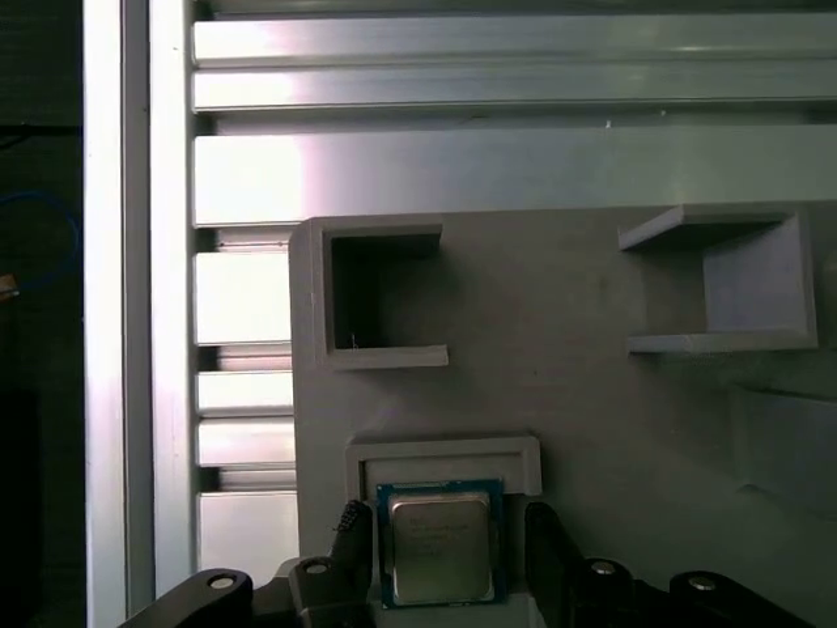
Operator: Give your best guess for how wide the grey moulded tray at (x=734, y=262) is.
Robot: It's about 4.7 centimetres across.
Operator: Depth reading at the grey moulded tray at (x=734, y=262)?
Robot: It's about 15.2 centimetres away.
